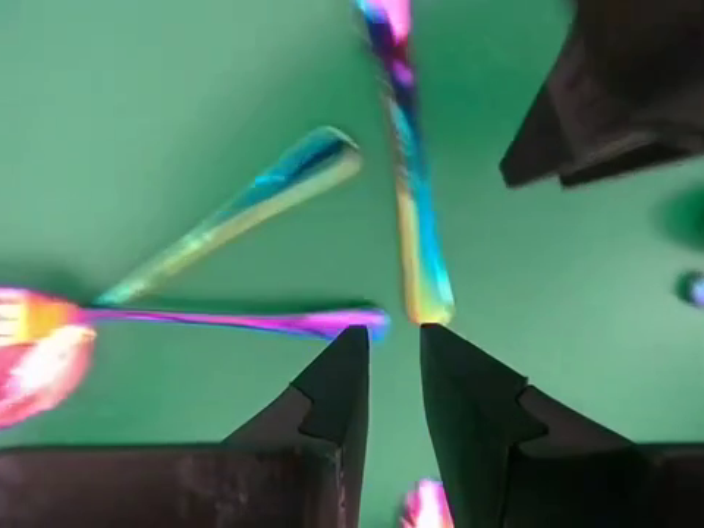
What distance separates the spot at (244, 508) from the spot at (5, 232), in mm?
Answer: I'd say 207 mm.
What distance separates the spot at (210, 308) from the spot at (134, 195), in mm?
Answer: I'd say 59 mm.
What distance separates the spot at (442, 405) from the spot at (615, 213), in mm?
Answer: I'd say 210 mm.
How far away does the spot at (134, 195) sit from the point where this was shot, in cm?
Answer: It's roughly 19.9 cm from the lens.
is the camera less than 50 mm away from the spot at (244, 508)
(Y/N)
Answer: Y
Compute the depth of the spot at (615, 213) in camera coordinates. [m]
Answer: Roughly 0.249 m.
